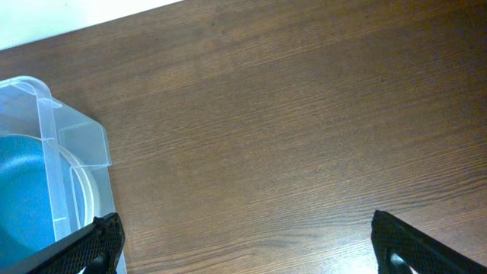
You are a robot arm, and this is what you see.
Operator: Is the gripper to the left of the blue bowl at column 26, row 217 in the image? Return a boolean.
Robot: false
Operator: Along the approach axis only, how far from the fingertips to the blue bowl?
Robot: Roughly 18.7 cm.
